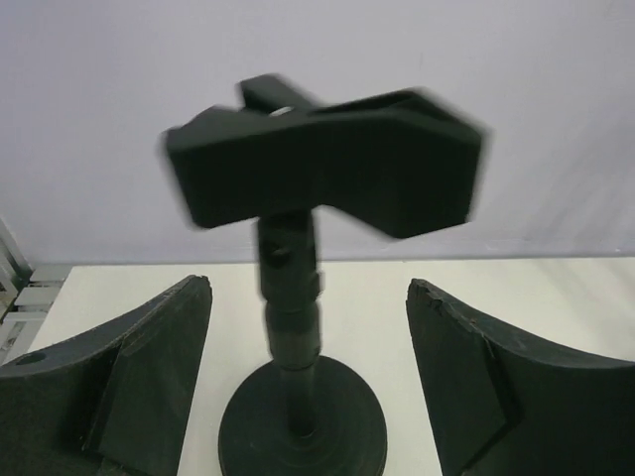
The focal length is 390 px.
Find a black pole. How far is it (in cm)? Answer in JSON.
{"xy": [290, 277], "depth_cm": 14.4}
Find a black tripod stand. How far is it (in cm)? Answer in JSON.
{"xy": [389, 159], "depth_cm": 10.3}
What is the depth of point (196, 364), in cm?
12.9
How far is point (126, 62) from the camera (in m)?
0.27
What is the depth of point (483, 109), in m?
0.32
